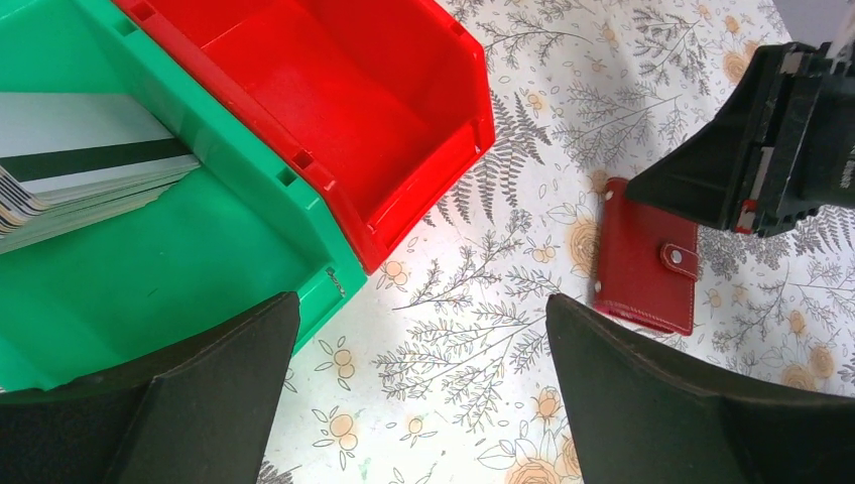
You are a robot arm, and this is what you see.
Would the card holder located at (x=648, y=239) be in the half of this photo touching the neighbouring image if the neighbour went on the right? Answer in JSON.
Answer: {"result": "yes"}
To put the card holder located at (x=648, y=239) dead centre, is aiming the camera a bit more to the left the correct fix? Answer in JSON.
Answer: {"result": "no"}
